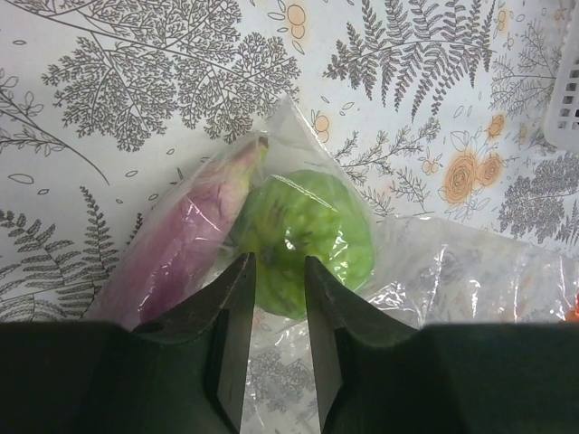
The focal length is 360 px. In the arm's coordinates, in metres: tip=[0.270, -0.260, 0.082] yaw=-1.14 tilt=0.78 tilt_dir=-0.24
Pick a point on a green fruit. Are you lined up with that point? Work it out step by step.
Green fruit: pixel (302, 214)
Where the gripper would land if it went straight down: (270, 257)
Error right in the image ≈ 0.014 m
Error up in the image ≈ 0.018 m
Image right, in the arm's axes = (cos(yaw), sin(yaw)) = (cos(-1.14), sin(-1.14)) = (0.418, -0.909)
Image up, in the arm's axes = (-sin(yaw), cos(yaw)) = (0.909, 0.418)
Move = error right · image right + error up · image up = 0.014 · (0.418, -0.909) + 0.018 · (0.909, 0.418) = (0.022, -0.005) m
Goal = tip + move = (0.270, -0.260) + (0.022, -0.005) = (0.292, -0.265) m
Length of the move = √(0.022² + (-0.005)²) = 0.023 m
Lined up (within 0.02 m)? 0.023 ≥ 0.02, so no
